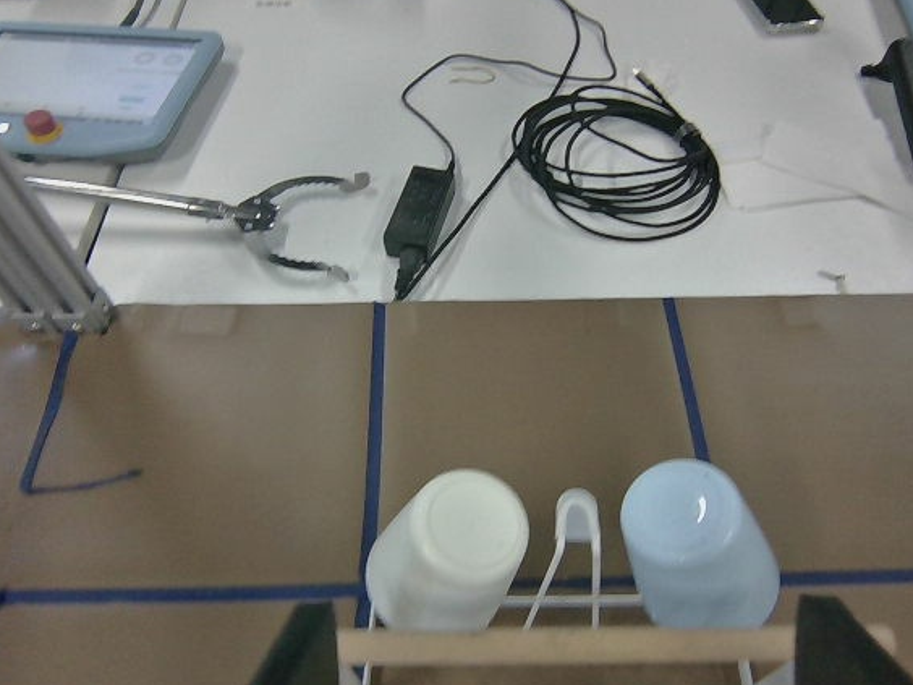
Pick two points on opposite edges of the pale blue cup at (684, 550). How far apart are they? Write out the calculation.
True size ~ 6.5 cm
Edge pixels: (632, 565), (760, 530)
Apparent size = sqrt((760 - 632)**2 + (565 - 530)**2) = 133 px
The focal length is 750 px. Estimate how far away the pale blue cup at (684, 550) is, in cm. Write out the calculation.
Distance from the camera = focal length * true size / apparent size = 750 * 6.5 / 133 = 36.7 cm
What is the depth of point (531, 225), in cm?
76.8
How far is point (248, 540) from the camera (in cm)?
50.4
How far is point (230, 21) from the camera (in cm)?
96.7
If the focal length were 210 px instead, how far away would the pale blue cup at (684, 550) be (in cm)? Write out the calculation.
Distance from the camera = focal length * true size / apparent size = 210 * 6.5 / 133 = 10.3 cm
